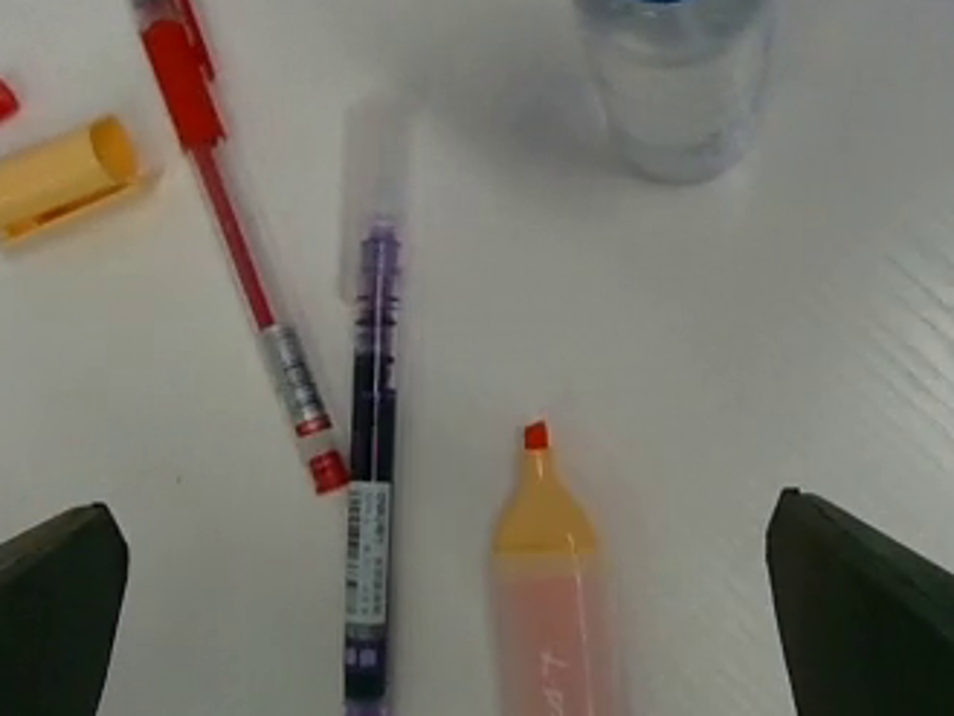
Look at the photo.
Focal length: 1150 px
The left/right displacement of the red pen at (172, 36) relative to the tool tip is 6.4 cm to the left.
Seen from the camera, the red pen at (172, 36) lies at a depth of 25.8 cm.
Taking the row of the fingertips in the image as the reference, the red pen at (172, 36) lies above it.
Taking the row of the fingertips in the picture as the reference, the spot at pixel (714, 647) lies below it.
